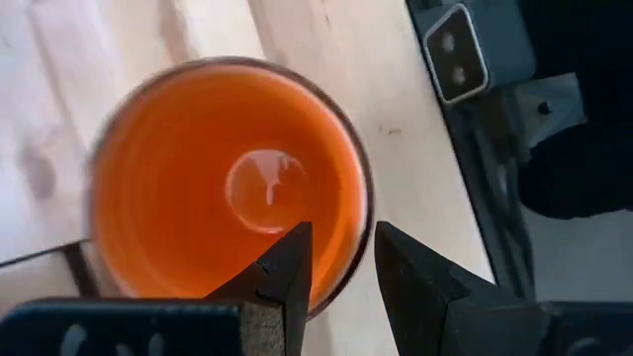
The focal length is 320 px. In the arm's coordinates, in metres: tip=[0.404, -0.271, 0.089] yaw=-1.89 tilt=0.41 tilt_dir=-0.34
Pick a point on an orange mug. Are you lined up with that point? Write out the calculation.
Orange mug: at (219, 107)
Spot straight below the gripper: (348, 237)
Error right in the picture ≈ -0.046 m
Error up in the picture ≈ 0.046 m
Picture right, in the arm's axes = (cos(yaw), sin(yaw)) = (cos(-1.89), sin(-1.89)) = (-0.314, -0.949)
Picture up, in the arm's axes = (-sin(yaw), cos(yaw)) = (0.949, -0.314)
Move = error right * picture right + error up * picture up = -0.046 * (-0.314, -0.949) + 0.046 * (0.949, -0.314) = (0.058, 0.029) m
Target = tip + move = (0.404, -0.271) + (0.058, 0.029) = (0.462, -0.242) m
Distance to move = sqrt(0.058^2 + 0.029^2) = 0.065 m
Lined up (within 0.02 m)? 0.065 >= 0.02, so no
